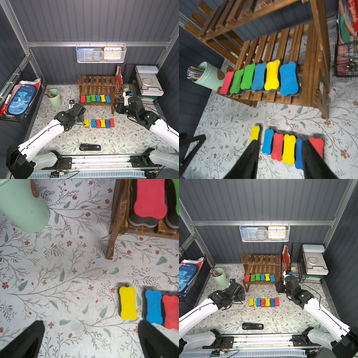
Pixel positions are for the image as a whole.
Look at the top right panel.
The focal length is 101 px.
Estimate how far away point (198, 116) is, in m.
0.63
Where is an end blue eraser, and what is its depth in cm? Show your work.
Position in the image: (289, 78)
Opposite edges: (289, 62), (290, 96)
Apparent size = √((290 − 289)² + (96 − 62)²) = 34 px
True size ≈ 7.1 cm
Depth = focal length × true size ÷ apparent size = 101 × 7.1 ÷ 34 = 21.1 cm
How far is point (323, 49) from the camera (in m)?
0.21
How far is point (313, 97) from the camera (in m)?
0.19
